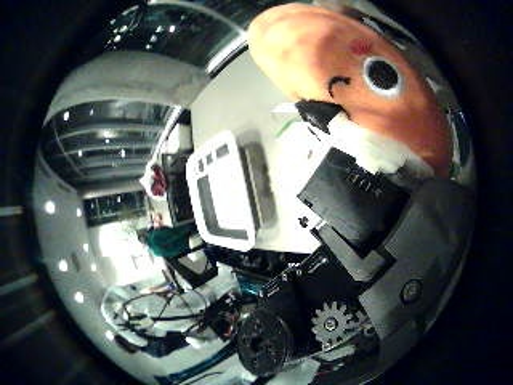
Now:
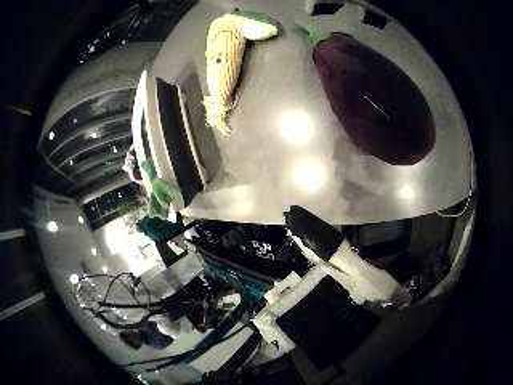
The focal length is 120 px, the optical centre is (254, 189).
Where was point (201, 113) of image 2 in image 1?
[263, 178]
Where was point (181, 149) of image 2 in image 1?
[252, 203]
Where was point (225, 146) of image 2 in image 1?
[281, 205]
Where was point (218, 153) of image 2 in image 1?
[275, 208]
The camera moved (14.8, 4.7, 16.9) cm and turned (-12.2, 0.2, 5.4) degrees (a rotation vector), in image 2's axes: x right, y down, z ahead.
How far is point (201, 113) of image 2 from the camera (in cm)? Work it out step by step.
Match in image 1: (263, 178)
Lens distortion: too large to triangulate
Depth ~ 23.6 cm
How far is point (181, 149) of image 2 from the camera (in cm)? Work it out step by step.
Match in image 1: (252, 203)
Lens distortion: too large to triangulate
Depth ~ 22.6 cm
